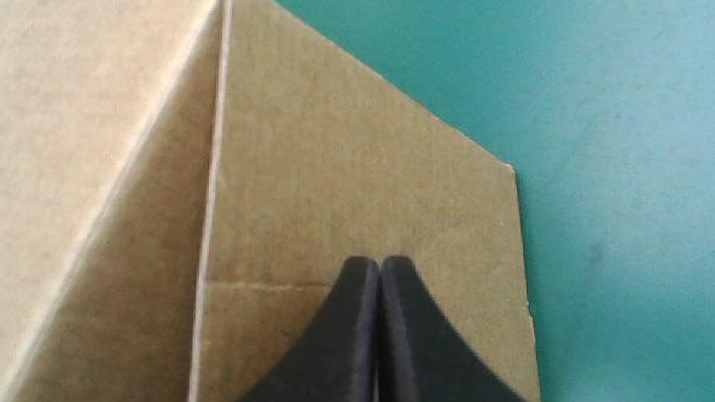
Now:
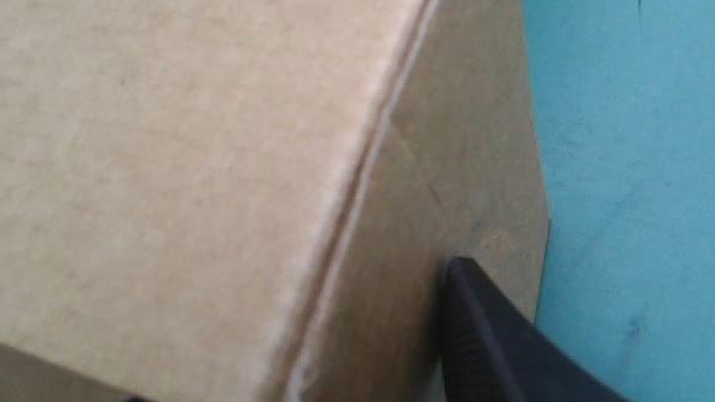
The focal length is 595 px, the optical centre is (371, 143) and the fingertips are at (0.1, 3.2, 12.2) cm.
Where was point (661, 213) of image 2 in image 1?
[613, 144]
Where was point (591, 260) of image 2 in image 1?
[554, 198]
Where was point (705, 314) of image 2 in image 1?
[659, 232]
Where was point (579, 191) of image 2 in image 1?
[539, 135]
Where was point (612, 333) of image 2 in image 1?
[577, 261]
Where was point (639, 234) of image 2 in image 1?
[594, 167]
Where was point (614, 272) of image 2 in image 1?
[575, 206]
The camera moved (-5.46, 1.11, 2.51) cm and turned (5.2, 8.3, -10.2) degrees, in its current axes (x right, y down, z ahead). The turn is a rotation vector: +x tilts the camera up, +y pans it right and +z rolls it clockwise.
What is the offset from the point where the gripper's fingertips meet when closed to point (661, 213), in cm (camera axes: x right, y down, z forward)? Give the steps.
Same point in image 1: (613, 144)
Lens distortion: small
Without the rotation = (613, 144) rotated by (-5.2, -8.3, 10.2) degrees = (511, 230)
Disparity in x = 511 − 661 = -150 px
Pixels from centre = 511 − 371 = 140 px
Depth = (focal length × move right − pixels from centre × move ahead) / disparity = (595 × (-5.46) − 140 × 2.51) / (-150) = (-3248.7 − 351.4) / (-150) = -3600.1 / (-150) = 24.0 cm
Right of the camera ≈ 11.5 cm
Down from the camera ≈ 2.8 cm
Offset = (right, down, depth) − fingertips = (11.5, 2.8, 24.0) − (0.1, 3.2, 12.2) = (11.4, -0.4, 11.8) cm
If I closed now, would that point be between the fingertips? no
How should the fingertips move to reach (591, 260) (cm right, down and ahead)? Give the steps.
Same point in image 1: (554, 198)
Lens distortion: small
Without the rotation = (554, 198) rotated by (-5.2, -8.3, 10.2) degrees = (448, 274)
Disparity in x = 448 − 591 = -143 px
Pixels from centre = 448 − 371 = 77 px
Depth = (focal length × move right − pixels from centre × move ahead) / disparity = (595 × (-5.46) − 77 × 2.51) / (-143) = (-3248.7 − 193.27) / (-143) = -3441.97 / (-143) = 24.1 cm
Right of the camera = (x − centre x) × depth / focal length = (591 − 371) × 24.1 / 595 = 8.9 cm
Down from the camera = (y − centre y) × depth / focal length = (260 − 143) × 24.1 / 595 = 4.7 cm
Offset = (right, down, depth) − fingertips = (8.9, 4.7, 24.1) − (0.1, 3.2, 12.2) = (8.8, 1.5, 11.9) cm
If I closed now, would that point be between the fingertips? no
